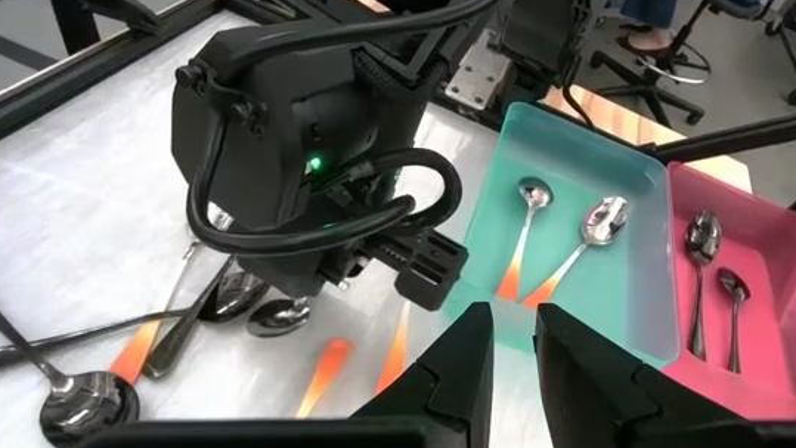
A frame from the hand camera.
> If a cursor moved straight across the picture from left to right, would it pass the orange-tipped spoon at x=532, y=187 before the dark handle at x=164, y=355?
No
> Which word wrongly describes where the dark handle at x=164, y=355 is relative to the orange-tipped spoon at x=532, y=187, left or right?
Right
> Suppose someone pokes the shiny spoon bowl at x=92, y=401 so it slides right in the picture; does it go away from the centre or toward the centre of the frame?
Toward the centre
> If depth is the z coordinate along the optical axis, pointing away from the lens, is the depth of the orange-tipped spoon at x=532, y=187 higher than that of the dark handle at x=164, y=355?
Yes
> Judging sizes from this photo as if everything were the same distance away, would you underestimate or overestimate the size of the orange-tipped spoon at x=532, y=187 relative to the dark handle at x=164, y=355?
Underestimate
